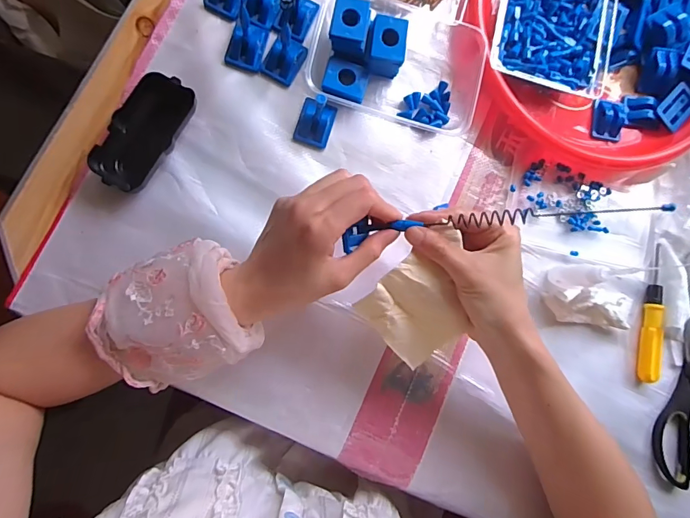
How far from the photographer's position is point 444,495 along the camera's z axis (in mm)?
421

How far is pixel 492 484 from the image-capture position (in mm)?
420

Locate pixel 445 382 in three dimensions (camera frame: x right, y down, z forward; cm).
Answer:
(10.0, 12.3, 42.0)

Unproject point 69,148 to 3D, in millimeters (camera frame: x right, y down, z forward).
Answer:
(-255, -102, 389)

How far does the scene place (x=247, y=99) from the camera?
41.7 centimetres

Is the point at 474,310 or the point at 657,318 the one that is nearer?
the point at 474,310

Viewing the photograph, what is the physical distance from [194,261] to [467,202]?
0.913 ft

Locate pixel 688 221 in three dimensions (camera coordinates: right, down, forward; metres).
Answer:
(0.364, -0.039, 0.446)

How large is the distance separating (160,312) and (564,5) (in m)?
0.508

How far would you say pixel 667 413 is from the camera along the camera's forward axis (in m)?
0.448

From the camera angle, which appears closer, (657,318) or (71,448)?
(657,318)

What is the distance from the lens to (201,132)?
0.407 metres

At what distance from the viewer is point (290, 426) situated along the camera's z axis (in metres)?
0.395

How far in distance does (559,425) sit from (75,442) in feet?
2.158

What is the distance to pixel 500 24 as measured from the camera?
0.418m

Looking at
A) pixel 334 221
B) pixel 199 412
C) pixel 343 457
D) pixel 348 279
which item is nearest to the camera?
pixel 334 221

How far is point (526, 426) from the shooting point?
1.221 feet

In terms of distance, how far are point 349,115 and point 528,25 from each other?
21.2 centimetres

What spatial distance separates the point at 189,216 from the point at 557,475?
40.3cm

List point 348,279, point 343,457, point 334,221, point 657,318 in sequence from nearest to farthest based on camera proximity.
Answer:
point 334,221 → point 348,279 → point 343,457 → point 657,318

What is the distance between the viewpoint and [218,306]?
0.308 m

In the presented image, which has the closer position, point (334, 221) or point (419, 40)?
point (334, 221)

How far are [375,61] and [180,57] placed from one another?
19.1cm
